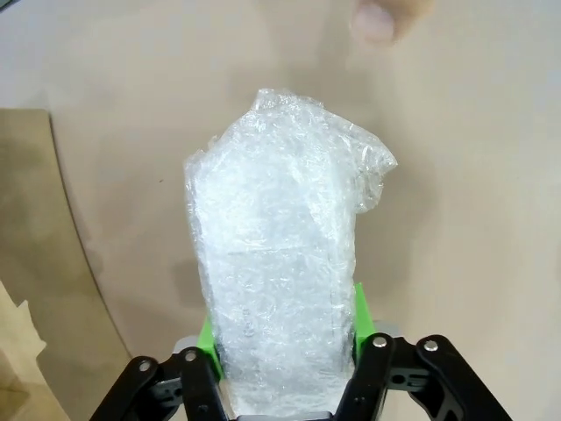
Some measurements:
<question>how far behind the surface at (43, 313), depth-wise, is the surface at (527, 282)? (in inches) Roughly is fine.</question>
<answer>approximately 2 inches</answer>
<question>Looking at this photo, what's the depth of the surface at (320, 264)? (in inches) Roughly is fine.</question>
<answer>approximately 4 inches</answer>
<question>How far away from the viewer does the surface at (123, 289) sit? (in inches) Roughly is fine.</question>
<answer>approximately 8 inches</answer>
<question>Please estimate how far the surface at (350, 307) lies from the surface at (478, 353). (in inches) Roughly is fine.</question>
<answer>approximately 7 inches</answer>
